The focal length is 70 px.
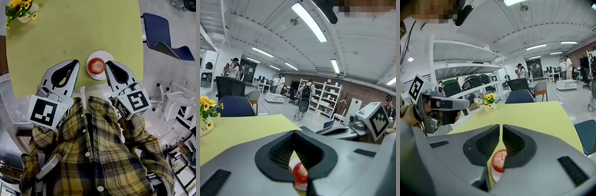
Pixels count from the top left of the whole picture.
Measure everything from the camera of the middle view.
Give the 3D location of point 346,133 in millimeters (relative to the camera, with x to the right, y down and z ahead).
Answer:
(122, 88, 141)

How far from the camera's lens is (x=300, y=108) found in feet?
7.942

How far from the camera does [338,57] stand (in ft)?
8.215

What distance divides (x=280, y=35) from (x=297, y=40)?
27.46 inches

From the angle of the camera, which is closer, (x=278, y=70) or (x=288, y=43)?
(x=288, y=43)

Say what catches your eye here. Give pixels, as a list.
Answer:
- white flower pot (201,127)

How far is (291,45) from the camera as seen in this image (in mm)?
2585

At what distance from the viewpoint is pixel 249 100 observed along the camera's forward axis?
1.370m

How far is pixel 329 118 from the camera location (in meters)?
3.707

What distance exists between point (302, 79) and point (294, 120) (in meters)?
3.661

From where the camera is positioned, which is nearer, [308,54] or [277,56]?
[308,54]

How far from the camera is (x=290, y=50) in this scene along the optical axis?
300.3 centimetres

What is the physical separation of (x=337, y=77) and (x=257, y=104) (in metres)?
4.557

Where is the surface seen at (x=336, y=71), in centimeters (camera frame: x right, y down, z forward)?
(193.7, -130.3, 306.7)

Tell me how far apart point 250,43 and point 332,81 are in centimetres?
551.6

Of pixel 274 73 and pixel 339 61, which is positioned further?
pixel 274 73

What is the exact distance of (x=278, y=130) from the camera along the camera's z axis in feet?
1.431

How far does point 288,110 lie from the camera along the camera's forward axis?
3098 millimetres
